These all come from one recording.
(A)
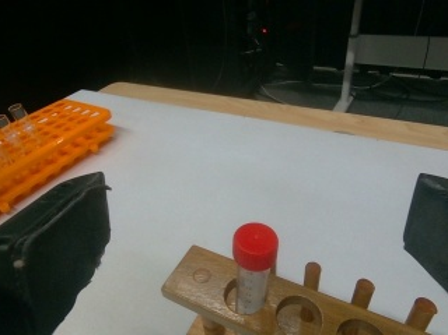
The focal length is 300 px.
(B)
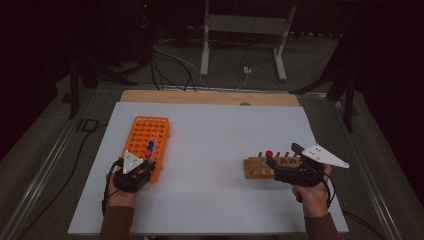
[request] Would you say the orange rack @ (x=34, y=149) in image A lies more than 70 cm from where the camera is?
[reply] no
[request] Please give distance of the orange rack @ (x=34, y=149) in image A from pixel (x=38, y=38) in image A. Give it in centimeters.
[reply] 106.7
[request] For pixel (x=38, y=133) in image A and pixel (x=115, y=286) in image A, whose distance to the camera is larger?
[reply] pixel (x=38, y=133) in image A
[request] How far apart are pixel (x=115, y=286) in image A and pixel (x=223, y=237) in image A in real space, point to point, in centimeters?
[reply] 10.8
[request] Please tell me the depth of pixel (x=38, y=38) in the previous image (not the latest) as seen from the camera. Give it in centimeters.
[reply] 119.4
